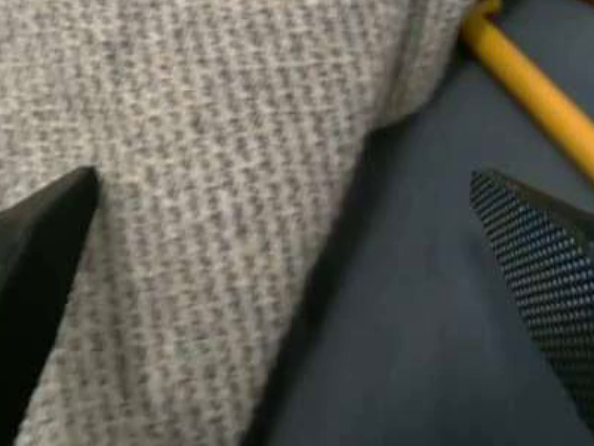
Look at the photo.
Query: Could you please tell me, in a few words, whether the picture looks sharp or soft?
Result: Rather soft and blurry
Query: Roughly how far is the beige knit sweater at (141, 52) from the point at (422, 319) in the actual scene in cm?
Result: roughly 10.0 centimeters
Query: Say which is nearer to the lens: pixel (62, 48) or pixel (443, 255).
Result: It looks like pixel (62, 48) is nearer.
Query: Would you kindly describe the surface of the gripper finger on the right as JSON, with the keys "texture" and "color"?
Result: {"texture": "grid of small raised bumps", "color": "black"}
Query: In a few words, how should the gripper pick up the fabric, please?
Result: Pinch a fold and lift gently
